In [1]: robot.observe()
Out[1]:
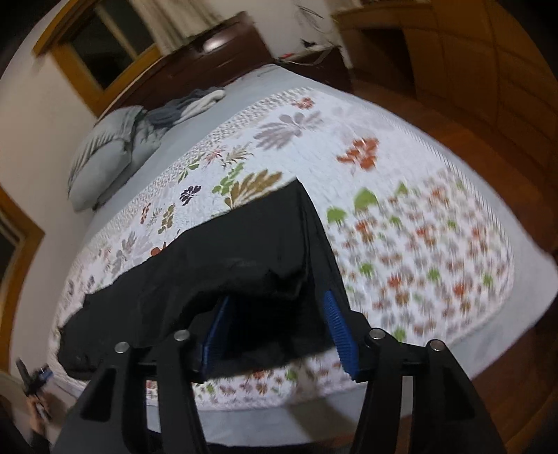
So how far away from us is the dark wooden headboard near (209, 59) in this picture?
51.0 inches
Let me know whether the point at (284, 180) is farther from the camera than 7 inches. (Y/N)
Y
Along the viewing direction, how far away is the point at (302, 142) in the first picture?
14.6 inches
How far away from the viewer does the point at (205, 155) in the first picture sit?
23.8 inches
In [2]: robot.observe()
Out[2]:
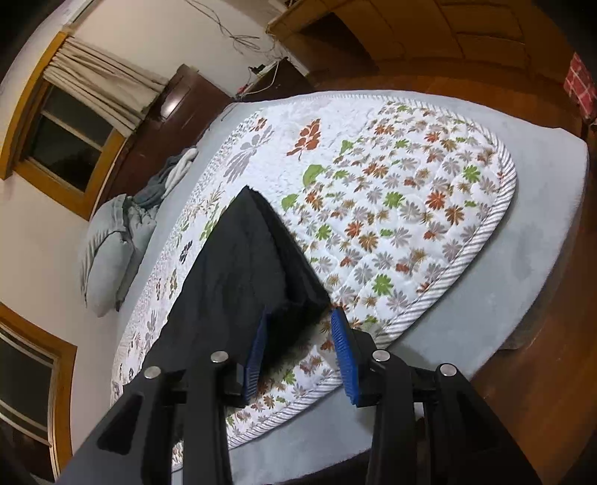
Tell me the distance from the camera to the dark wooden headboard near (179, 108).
57.6 inches
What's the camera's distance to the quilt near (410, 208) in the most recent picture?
5.7 inches
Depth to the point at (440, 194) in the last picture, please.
5.2 inches
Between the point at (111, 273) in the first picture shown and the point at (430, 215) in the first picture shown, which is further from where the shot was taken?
the point at (111, 273) in the first picture shown
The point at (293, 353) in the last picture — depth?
6.8 inches
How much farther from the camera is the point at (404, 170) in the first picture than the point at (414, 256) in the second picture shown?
4.0 inches
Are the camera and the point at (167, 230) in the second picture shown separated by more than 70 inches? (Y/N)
N
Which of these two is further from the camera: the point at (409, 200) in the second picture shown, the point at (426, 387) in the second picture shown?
the point at (409, 200) in the second picture shown
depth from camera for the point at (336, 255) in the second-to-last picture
8.4 inches
